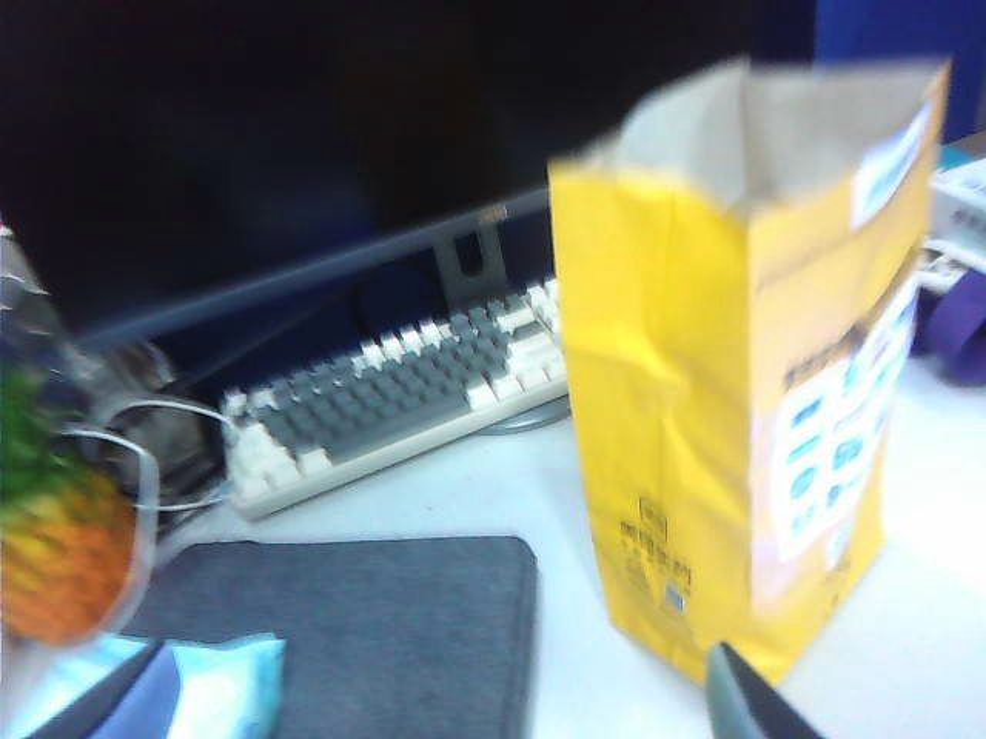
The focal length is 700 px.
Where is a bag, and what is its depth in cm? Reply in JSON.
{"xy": [737, 234], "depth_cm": 21.3}
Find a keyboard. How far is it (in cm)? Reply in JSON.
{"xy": [422, 385], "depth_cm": 60.2}
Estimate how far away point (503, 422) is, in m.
0.592
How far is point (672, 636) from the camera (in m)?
0.368
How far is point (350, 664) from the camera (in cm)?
40.6
